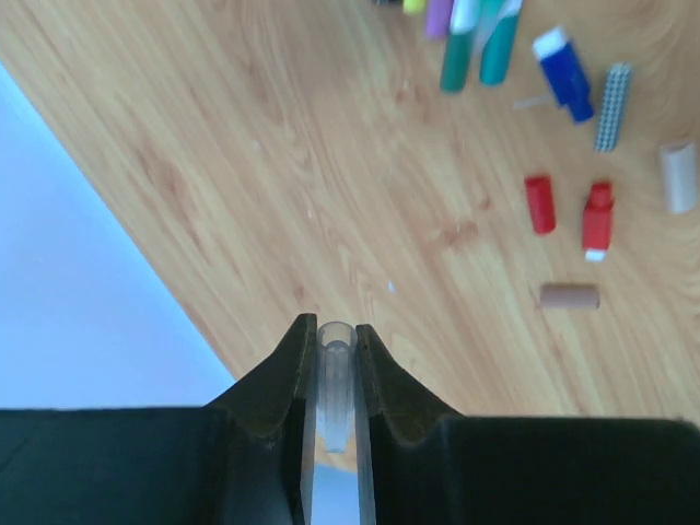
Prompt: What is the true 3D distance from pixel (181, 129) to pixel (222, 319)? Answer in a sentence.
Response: The straight-line distance between pixel (181, 129) and pixel (222, 319) is 24.6 cm.

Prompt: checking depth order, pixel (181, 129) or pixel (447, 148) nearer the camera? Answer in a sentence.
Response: In the comparison between pixel (181, 129) and pixel (447, 148), the closer to the camera is pixel (447, 148).

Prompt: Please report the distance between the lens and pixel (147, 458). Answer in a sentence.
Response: In camera coordinates, pixel (147, 458) has a depth of 3.2 cm.

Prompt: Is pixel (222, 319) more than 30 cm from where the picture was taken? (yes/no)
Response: Yes.

